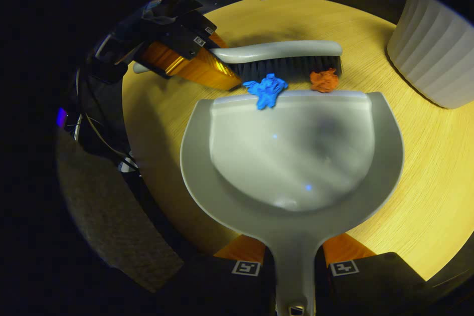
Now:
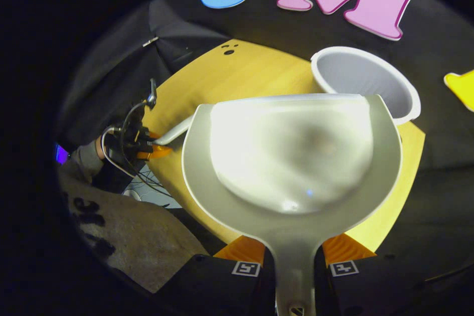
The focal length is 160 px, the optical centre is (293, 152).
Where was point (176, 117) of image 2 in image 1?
hidden
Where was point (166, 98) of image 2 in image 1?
hidden
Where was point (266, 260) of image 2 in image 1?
on the gripper
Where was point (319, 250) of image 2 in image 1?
on the gripper
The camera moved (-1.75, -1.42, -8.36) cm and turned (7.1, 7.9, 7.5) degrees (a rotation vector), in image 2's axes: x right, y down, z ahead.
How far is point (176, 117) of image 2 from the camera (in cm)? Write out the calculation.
In image 1: hidden, so can't triangulate
Depth: about 46.5 cm
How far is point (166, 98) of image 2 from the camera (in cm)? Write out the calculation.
In image 1: hidden, so can't triangulate
Depth: about 48.3 cm
